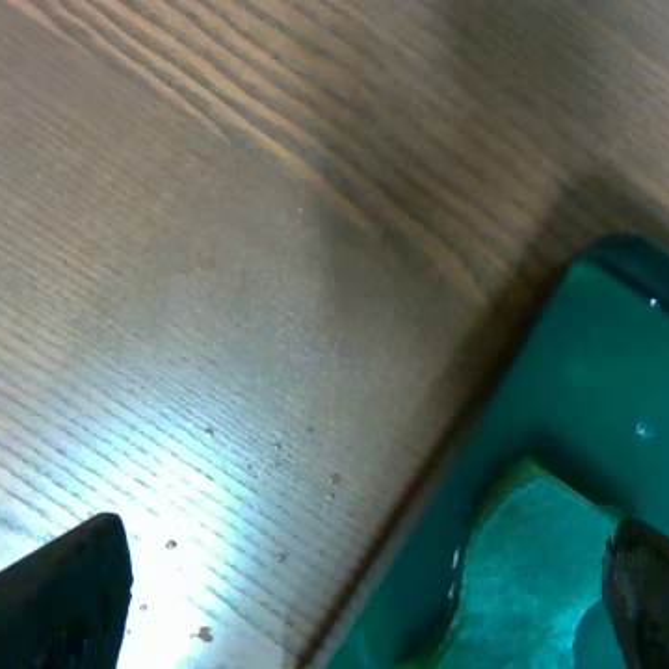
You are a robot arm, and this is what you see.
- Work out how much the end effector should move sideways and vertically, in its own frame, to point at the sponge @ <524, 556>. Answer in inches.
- Right 2.6 inches and down 4.8 inches.
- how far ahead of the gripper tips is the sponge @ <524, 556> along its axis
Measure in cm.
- Roughly 11.4 centimetres.
